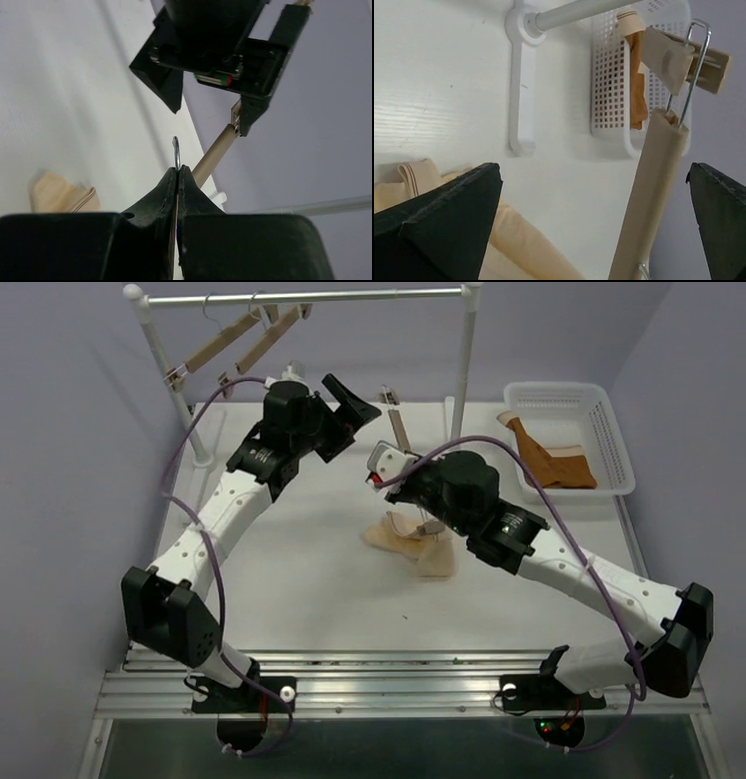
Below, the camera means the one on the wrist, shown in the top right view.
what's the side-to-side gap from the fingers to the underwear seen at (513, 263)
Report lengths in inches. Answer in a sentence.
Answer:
I need to move sideways to line up with the underwear seen at (513, 263), and the move is 3.5 in to the left.
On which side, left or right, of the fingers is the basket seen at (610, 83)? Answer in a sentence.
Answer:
To reach the basket seen at (610, 83), the hand has to go right.
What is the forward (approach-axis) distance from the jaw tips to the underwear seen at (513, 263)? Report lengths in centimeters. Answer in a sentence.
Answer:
The remaining forward travel before the fingers are even with the underwear seen at (513, 263) is 3.2 cm.
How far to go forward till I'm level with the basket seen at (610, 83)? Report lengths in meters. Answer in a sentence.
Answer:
Depth-wise, along the approach, the basket seen at (610, 83) lies in front of the fingers by 0.348 m.
